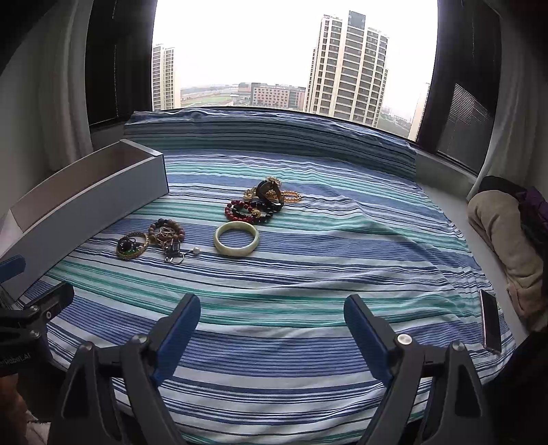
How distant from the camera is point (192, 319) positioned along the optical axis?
96 millimetres

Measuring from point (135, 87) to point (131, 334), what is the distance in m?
0.987

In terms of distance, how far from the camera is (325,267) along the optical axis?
1.065 feet

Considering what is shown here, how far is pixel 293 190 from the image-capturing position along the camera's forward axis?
493mm

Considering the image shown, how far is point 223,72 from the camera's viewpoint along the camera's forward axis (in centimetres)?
64.8

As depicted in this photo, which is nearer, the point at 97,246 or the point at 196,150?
the point at 97,246

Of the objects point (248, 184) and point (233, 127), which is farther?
point (233, 127)

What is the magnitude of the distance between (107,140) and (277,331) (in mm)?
1010

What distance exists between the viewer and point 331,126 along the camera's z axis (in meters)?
0.642

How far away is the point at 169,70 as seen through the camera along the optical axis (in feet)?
2.015

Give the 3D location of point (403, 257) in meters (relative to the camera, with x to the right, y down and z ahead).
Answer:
(0.259, 0.042, 0.353)

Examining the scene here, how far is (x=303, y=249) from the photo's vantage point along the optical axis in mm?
351

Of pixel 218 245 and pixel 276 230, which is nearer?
pixel 218 245

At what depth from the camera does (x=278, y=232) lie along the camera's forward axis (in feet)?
1.235

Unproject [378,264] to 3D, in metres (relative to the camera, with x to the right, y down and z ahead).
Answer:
(0.188, 0.050, 0.335)

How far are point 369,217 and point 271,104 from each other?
0.620 metres

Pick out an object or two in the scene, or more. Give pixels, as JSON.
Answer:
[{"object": "smooth jade bangle", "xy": [236, 239]}]

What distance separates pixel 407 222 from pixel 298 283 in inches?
13.76
